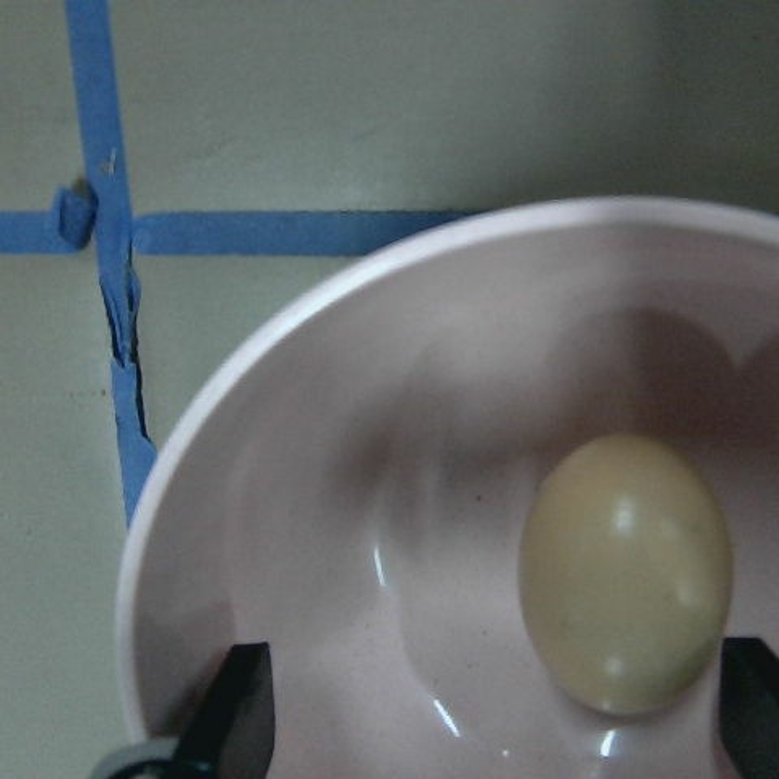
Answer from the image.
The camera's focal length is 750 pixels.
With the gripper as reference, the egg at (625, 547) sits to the right.
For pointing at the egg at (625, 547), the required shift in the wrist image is up.
